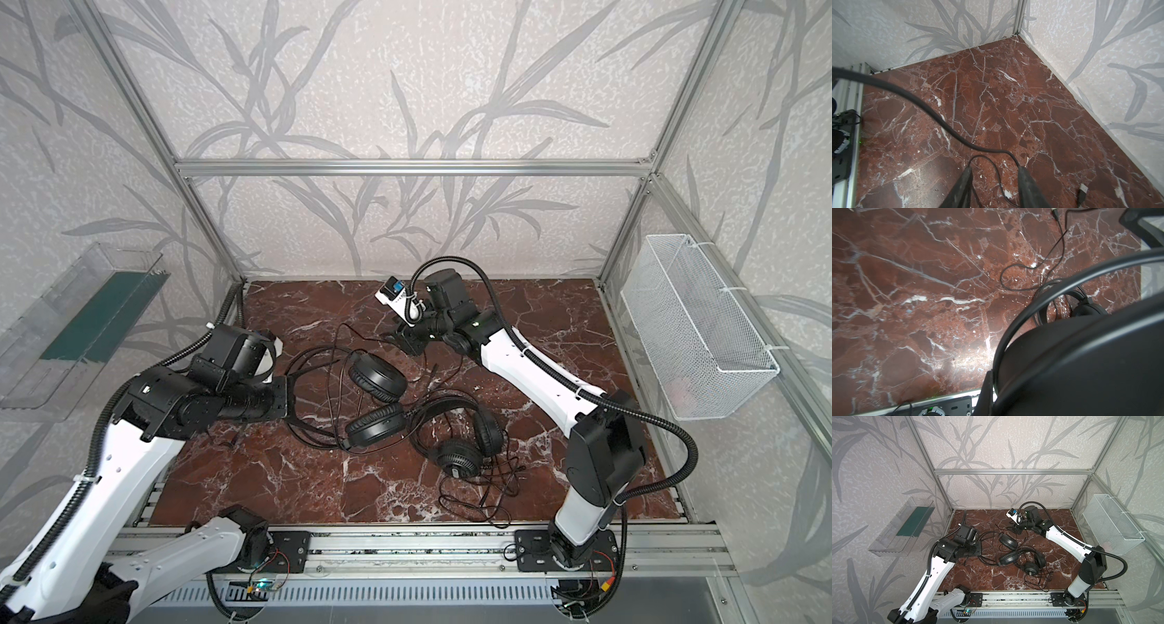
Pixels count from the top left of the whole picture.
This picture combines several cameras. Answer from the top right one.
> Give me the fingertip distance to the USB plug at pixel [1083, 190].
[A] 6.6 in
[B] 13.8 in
[B] 13.8 in
